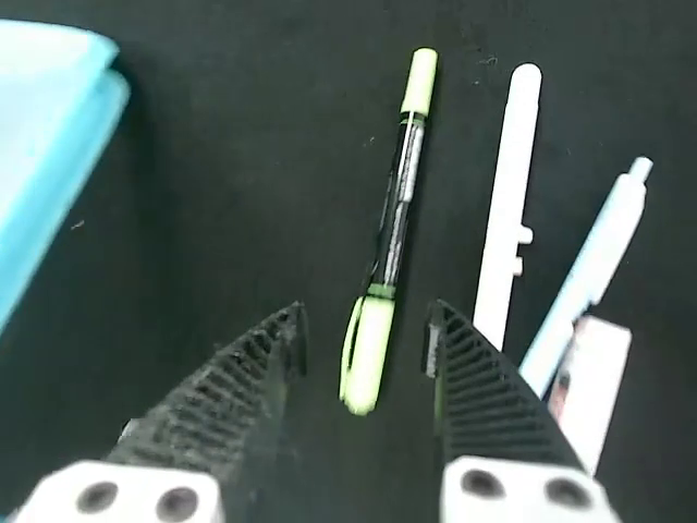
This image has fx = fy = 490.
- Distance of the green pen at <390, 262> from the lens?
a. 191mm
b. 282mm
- a
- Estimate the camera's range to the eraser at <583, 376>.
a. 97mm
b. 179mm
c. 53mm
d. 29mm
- b
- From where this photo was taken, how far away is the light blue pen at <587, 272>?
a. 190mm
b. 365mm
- a
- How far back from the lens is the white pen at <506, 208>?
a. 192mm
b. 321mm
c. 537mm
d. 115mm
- a
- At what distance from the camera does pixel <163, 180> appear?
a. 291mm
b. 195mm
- b
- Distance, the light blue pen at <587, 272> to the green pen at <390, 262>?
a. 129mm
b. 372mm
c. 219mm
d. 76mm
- d
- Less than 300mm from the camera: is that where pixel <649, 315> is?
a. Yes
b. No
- a
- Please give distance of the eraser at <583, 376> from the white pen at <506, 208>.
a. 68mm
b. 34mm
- a
